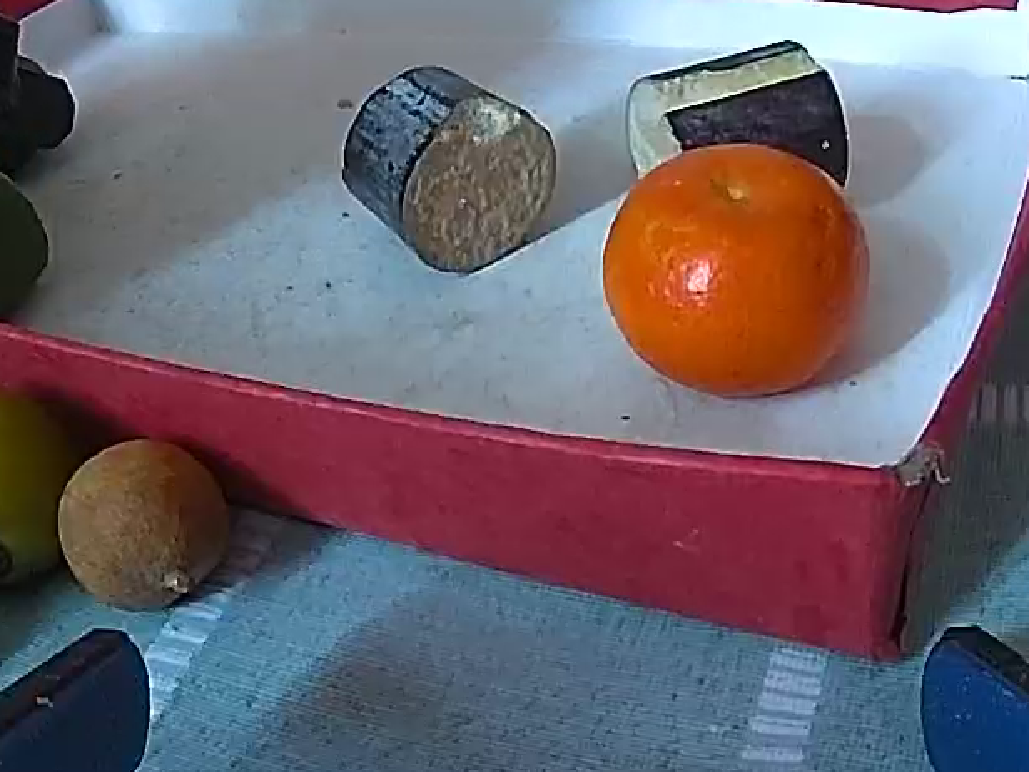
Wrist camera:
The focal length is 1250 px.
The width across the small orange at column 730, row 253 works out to four centimetres.
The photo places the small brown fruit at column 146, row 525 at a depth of eighteen centimetres.
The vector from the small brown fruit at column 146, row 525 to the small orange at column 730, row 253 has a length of ten centimetres.
